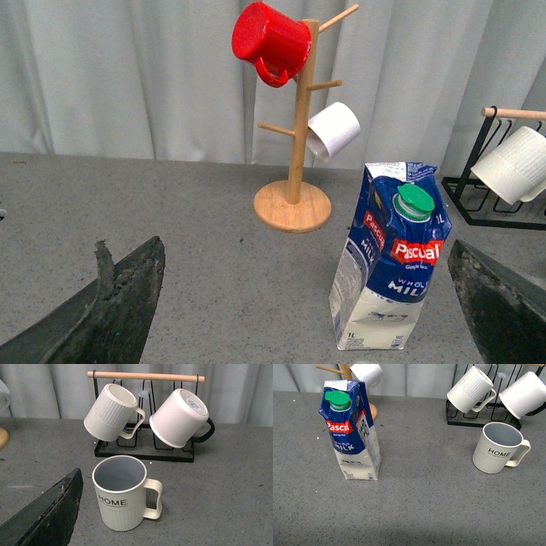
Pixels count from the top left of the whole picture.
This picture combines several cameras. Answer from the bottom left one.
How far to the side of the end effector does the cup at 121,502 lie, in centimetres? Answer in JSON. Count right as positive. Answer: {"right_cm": -5.9}
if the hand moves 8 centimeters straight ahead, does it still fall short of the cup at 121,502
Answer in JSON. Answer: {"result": true}
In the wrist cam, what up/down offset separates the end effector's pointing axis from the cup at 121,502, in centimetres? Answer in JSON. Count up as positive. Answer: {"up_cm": -20.7}
